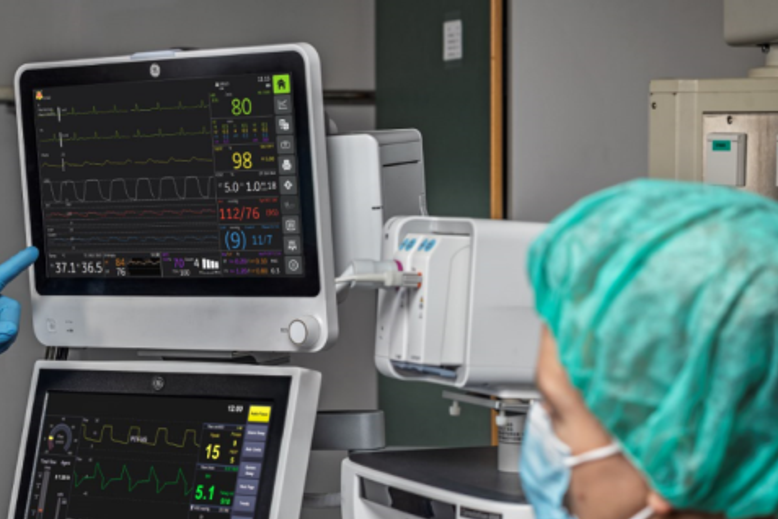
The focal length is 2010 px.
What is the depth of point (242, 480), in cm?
222.2
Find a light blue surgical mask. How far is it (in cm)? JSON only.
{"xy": [553, 490], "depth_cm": 161.4}
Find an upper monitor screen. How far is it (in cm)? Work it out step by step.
Pixel: (173, 181)
Endpoints: (30, 178), (310, 185)
Size in pixels = √((310 − 30)² + (185 − 178)²) = 280 px
True size ≈ 31.9 cm
Depth = focal length × true size ÷ size in pixels = 2010 × 31.9 ÷ 280 = 229.0 cm
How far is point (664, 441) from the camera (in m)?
1.506
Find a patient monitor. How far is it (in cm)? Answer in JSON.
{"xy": [154, 516], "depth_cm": 227.9}
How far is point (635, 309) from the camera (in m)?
1.506
